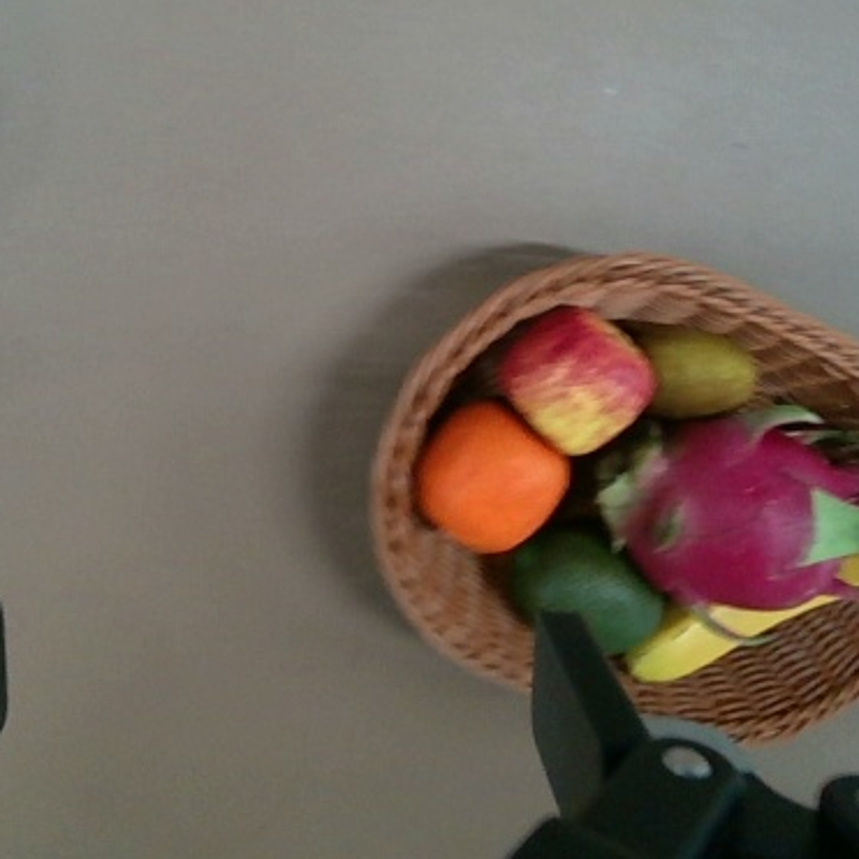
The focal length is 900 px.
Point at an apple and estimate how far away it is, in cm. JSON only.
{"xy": [573, 376], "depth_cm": 42.6}
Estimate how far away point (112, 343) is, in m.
0.475
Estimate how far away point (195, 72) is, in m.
0.451
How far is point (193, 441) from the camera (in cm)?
49.3
